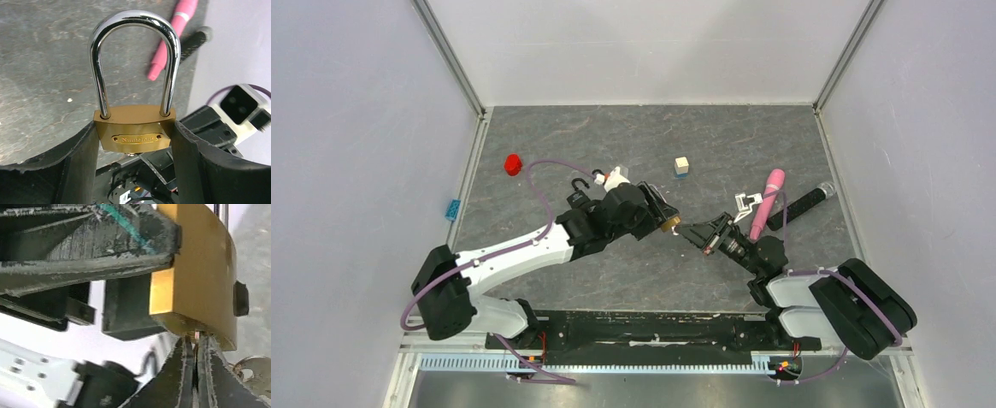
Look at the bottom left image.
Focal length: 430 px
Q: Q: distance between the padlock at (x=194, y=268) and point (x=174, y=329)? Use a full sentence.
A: The real-world distance between the padlock at (x=194, y=268) and point (x=174, y=329) is approximately 2.2 cm.
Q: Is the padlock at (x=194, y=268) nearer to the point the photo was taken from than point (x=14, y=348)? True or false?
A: True
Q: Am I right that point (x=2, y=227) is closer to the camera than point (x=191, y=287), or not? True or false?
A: False
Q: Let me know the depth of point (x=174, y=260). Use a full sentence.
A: Point (x=174, y=260) appears at a camera distance of 13.4 cm.
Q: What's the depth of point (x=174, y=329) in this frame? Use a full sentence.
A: The camera sees point (x=174, y=329) at a depth of 14.5 cm.
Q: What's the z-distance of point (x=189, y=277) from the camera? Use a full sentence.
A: Point (x=189, y=277) is at a depth of 13.8 cm.
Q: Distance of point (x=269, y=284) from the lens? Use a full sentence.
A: Along the camera's viewing axis, point (x=269, y=284) is 51.6 cm out.
